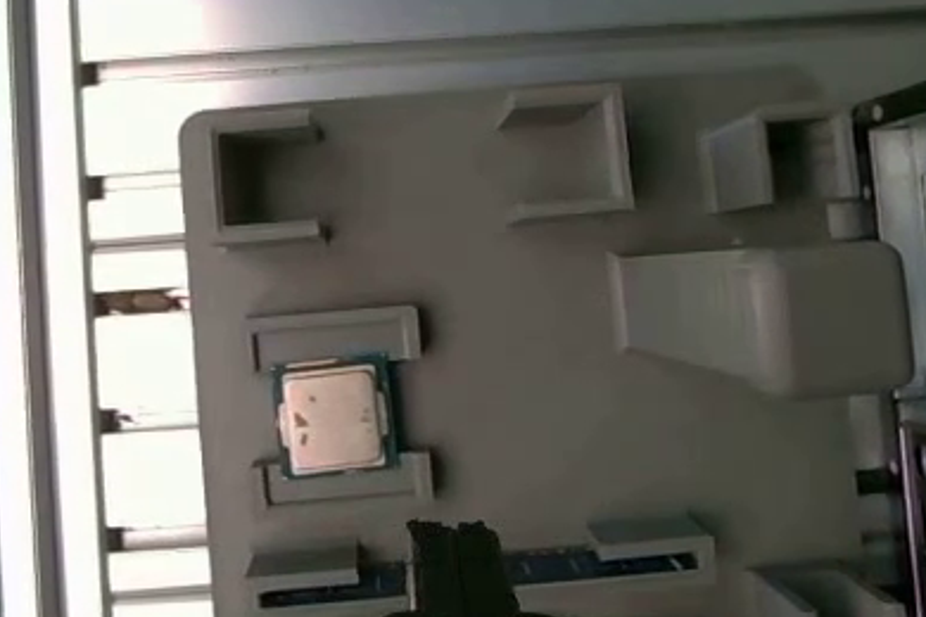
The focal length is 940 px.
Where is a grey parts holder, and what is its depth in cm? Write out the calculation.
Location: (806, 323)
Edge pixels: (757, 249), (765, 391)
Size in pixels = √((765 − 757)² + (391 − 249)²) = 142 px
True size ≈ 2.8 cm
Distance = focal length × true size ÷ size in pixels = 940 × 2.8 ÷ 142 = 18.5 cm
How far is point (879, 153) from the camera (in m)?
0.319
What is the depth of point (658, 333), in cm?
27.6
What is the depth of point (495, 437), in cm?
31.3
